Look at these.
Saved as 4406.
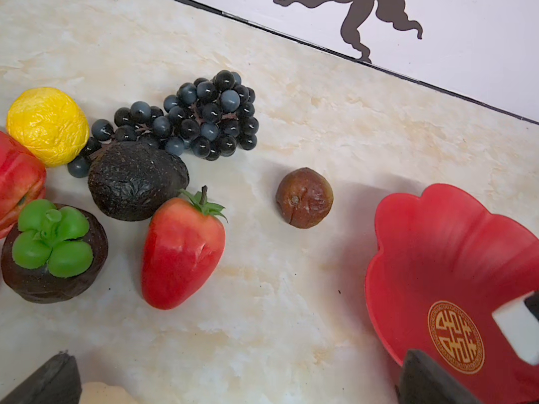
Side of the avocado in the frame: left.
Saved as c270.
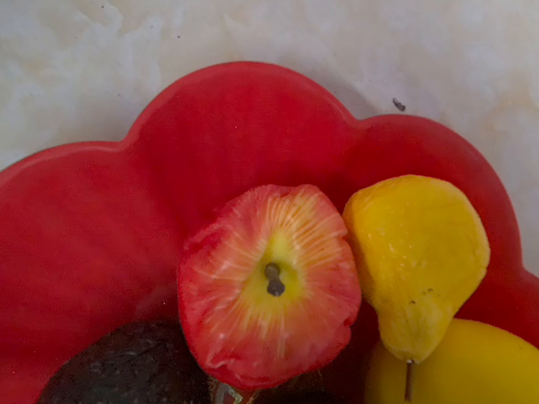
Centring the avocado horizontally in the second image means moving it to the right.
